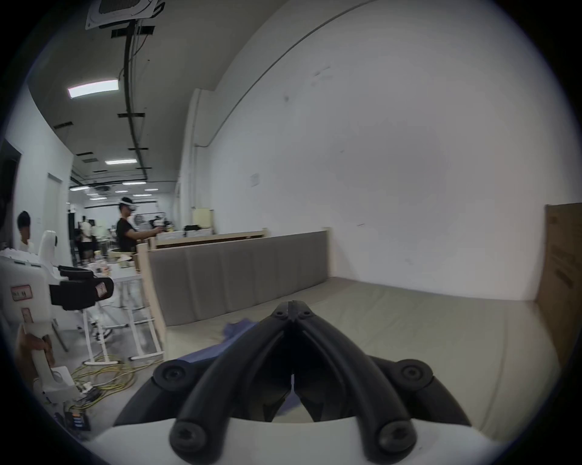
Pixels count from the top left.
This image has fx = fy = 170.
Operator: Looking at this photo, would you say the spot at pixel <332, 230> is nearer to the camera than the spot at pixel <381, 283>? Answer yes or no.
Robot: no
Operator: Depth comparison between the spot at pixel <164, 331> and the spot at pixel <188, 176>: which is farther?
Robot: the spot at pixel <188, 176>
Operator: Please tell me the depth of the spot at pixel <221, 320> as seen from the camera.
Robot: roughly 70.4cm
Operator: I'd like to know the distance between the spot at pixel <188, 176> and the spot at pixel <381, 283>.
Robot: roughly 484.4cm
Operator: How far does the camera sit from the spot at pixel <391, 319>?
Robot: roughly 60.2cm
Operator: how far is it the spot at pixel <332, 230> to the spot at pixel <164, 331>
Robot: roughly 126.8cm
